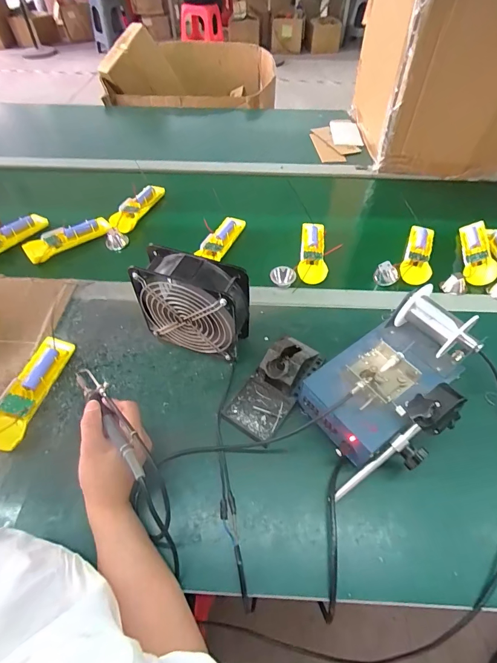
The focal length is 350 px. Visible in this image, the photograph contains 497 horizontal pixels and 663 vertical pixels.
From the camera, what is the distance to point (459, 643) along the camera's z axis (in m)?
0.879

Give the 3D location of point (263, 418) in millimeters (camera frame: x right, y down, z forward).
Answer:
(20, 115, 461)

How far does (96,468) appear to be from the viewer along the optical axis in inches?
13.70

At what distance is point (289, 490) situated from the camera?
423 millimetres

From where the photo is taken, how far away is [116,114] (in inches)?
36.22

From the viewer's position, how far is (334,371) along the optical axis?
437 millimetres

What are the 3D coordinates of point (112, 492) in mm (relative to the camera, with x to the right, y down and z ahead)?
(-135, 159, 347)

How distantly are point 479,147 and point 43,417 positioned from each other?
96.5cm

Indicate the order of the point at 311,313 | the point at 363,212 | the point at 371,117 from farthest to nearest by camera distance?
the point at 371,117
the point at 363,212
the point at 311,313

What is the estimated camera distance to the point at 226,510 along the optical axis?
0.402 metres

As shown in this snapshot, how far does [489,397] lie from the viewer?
0.488 m

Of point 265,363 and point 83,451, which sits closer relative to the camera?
point 83,451

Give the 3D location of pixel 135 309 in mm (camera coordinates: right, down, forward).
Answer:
(-179, -35, 558)

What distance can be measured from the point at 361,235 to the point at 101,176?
60.9 centimetres

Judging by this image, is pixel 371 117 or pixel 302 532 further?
pixel 371 117

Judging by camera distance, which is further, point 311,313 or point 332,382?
point 311,313

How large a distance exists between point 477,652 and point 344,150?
4.233ft

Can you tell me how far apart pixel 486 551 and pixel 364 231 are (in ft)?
2.170

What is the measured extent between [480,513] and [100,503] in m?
0.418

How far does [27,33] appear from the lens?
1540 mm

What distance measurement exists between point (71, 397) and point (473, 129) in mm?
909

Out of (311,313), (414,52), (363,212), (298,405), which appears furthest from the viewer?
(363,212)

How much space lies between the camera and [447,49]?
2.030ft
